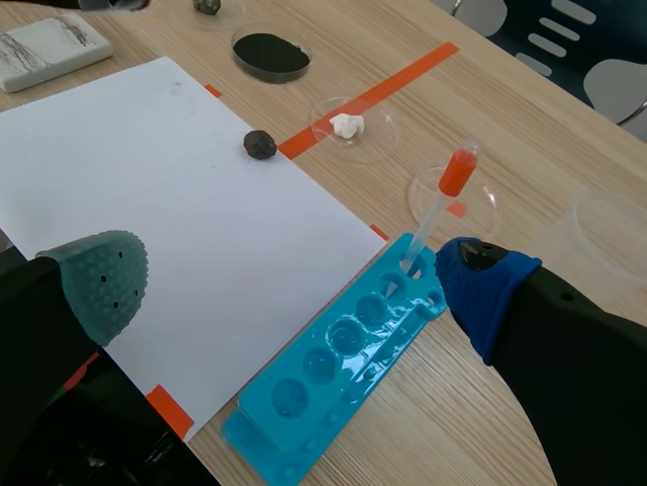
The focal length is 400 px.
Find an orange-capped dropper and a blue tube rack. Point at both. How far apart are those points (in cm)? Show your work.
Orange-capped dropper: at (436, 207), depth ≈ 20.7 cm
Blue tube rack: at (314, 404), depth ≈ 19.8 cm
Gap across the image ≈ 11.8 cm
Depth gap = 20.7 - 19.8 = 0.9 cm
Total distance = sqrt(gap across the image^2 + depth gap^2) = sqrt(11.8^2 + 0.9^2) = 11.8 cm
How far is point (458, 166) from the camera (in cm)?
18.4
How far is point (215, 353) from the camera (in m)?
0.265
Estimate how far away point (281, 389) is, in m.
0.202
